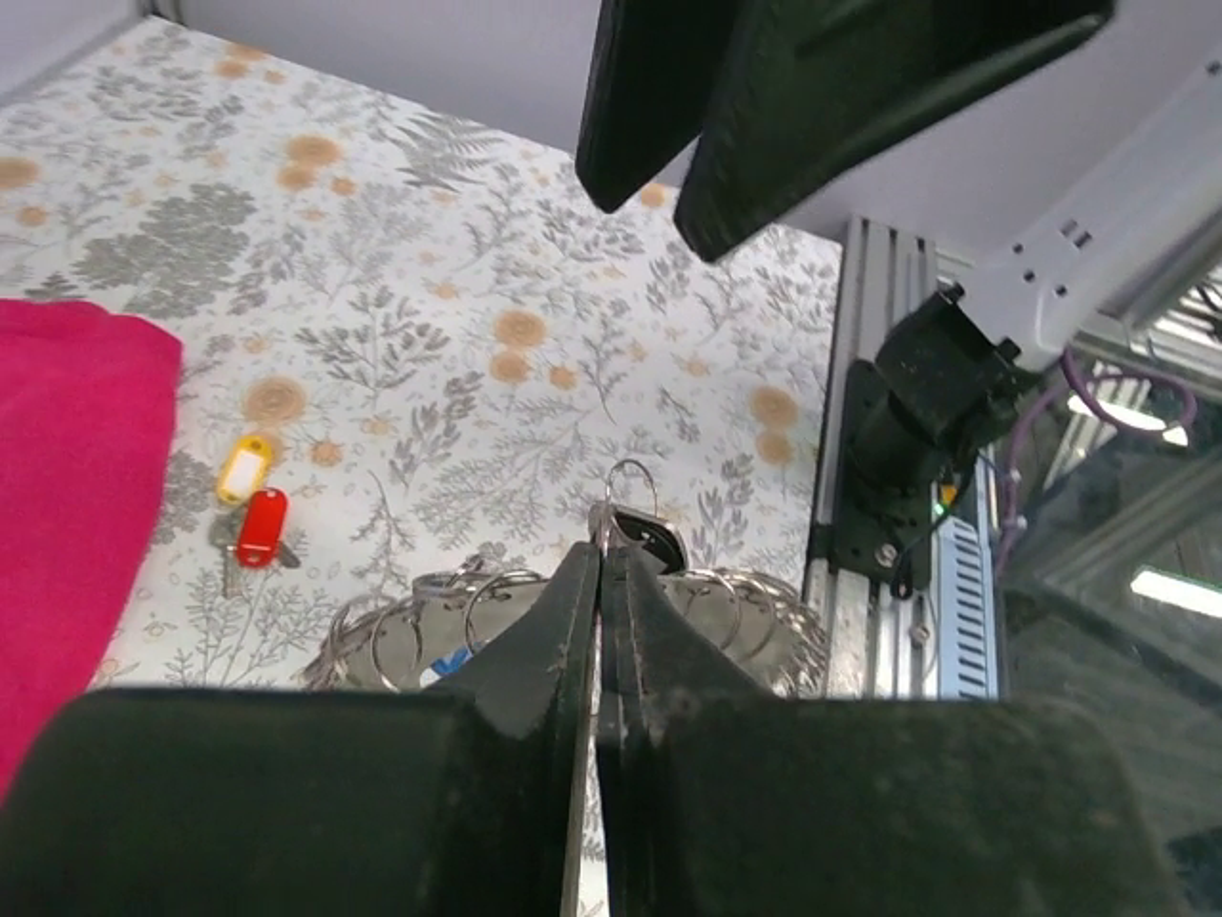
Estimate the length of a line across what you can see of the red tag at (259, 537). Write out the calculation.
Real size ~ 4.5 cm
Edges: (252, 566), (271, 490)
Size in the image = sqrt((271 - 252)**2 + (566 - 490)**2) = 78 px
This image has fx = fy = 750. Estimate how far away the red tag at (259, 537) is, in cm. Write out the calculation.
Distance from the camera = focal length * real size / size in the image = 750 * 4.5 / 78 = 43.3 cm
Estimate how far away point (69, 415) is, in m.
0.419
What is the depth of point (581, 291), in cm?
60.4
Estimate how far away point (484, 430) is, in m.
0.505
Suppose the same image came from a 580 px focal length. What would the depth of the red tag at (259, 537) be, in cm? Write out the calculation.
Distance from the camera = focal length * real size / size in the image = 580 * 4.5 / 78 = 33.5 cm
